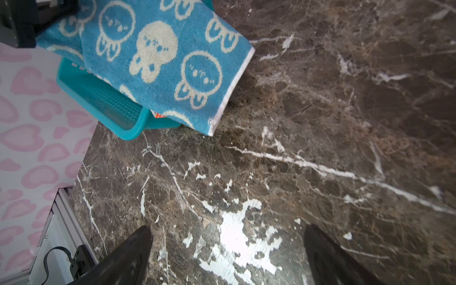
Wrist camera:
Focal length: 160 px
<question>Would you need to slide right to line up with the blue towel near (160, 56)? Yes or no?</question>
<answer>no</answer>
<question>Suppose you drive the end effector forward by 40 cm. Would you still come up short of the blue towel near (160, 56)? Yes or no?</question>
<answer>no</answer>
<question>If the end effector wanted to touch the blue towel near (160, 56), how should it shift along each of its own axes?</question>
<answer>8.4 cm left, 8.8 cm up, 17.3 cm forward</answer>
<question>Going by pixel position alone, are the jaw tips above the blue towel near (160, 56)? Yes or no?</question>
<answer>no</answer>
